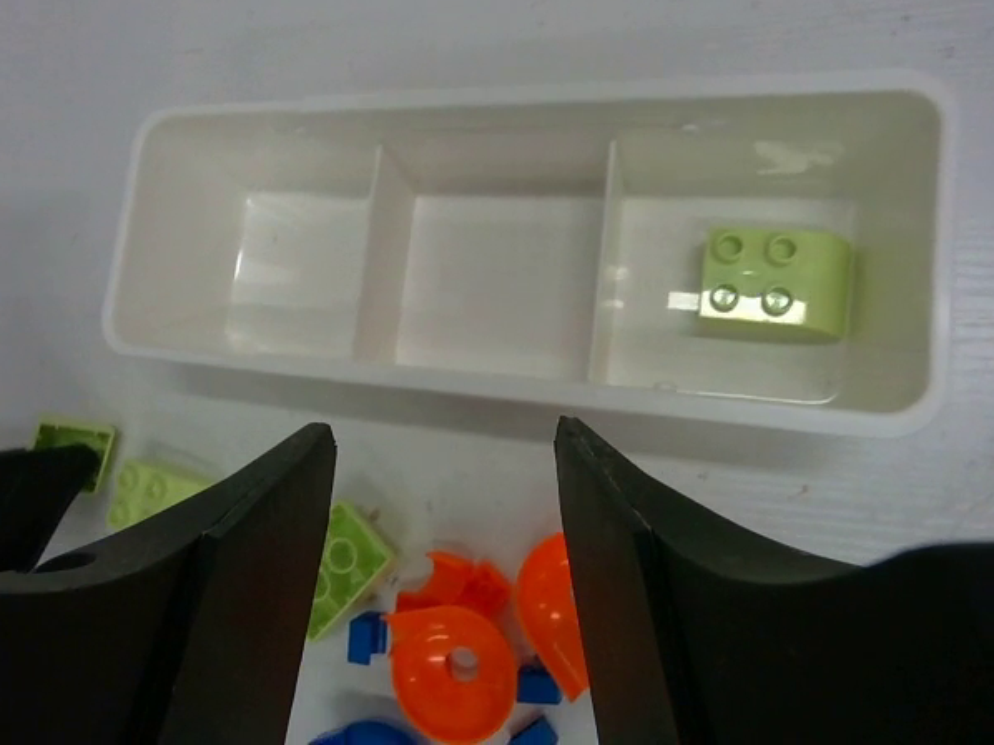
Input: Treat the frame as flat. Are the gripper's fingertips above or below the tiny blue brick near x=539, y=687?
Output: Above.
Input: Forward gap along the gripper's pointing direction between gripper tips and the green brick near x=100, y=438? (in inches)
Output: 3.5
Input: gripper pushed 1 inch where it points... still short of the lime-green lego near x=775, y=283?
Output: Yes.
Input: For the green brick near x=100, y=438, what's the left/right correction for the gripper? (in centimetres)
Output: left by 17.2
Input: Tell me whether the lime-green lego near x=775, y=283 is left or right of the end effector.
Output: right
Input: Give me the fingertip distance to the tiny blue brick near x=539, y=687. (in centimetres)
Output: 13.5
